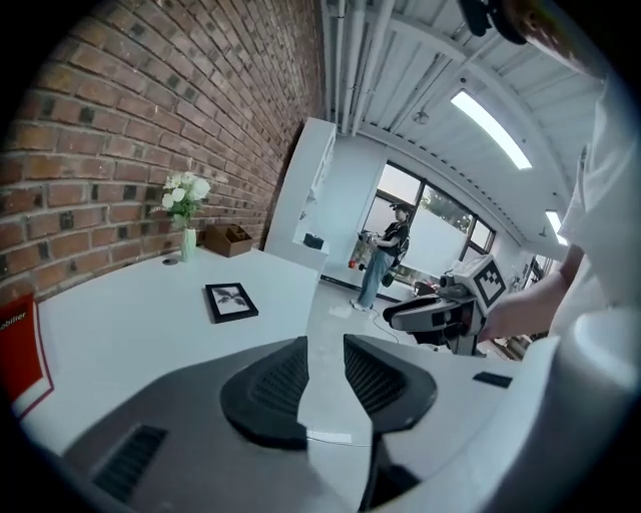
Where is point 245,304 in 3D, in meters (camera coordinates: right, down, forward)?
(-0.217, 0.126, 0.388)

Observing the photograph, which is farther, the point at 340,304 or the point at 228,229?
the point at 340,304

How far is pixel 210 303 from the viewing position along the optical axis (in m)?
0.33

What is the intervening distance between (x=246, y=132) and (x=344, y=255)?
7.584ft

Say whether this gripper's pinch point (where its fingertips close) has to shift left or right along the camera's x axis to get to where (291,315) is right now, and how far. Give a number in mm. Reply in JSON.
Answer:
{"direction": "left", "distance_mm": 104}

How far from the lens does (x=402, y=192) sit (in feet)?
8.64

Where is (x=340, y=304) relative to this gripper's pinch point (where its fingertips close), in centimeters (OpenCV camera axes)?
(24.0, 60.8, 205.7)

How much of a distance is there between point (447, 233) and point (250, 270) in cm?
375.2

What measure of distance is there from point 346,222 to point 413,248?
154.4cm

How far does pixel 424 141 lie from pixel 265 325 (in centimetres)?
323.0

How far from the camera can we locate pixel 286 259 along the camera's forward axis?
1401mm

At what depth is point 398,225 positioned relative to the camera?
185.7 cm

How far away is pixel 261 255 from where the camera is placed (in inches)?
31.85

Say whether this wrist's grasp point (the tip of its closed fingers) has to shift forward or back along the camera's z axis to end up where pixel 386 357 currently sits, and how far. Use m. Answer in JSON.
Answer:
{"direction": "back", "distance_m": 0.045}

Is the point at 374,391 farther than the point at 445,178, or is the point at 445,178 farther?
the point at 445,178

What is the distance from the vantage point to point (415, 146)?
6.890ft

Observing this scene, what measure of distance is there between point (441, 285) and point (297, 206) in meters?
1.25

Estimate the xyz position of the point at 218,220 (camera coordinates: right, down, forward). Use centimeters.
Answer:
(-56.9, -21.0, 71.7)

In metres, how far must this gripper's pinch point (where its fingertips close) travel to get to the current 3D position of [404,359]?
0.06

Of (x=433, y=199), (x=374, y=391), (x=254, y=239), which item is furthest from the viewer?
(x=433, y=199)

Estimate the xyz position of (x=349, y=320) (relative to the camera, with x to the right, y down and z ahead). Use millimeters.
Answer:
(331, 780, 1843)

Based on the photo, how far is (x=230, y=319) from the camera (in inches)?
12.74

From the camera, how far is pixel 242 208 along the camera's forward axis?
0.91 metres

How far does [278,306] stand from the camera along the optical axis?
46.2 cm

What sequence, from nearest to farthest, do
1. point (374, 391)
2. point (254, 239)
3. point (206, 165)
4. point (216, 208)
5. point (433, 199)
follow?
point (374, 391) < point (206, 165) < point (216, 208) < point (254, 239) < point (433, 199)

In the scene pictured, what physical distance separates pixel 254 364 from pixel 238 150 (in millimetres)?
933

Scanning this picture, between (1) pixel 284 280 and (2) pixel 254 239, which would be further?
(2) pixel 254 239
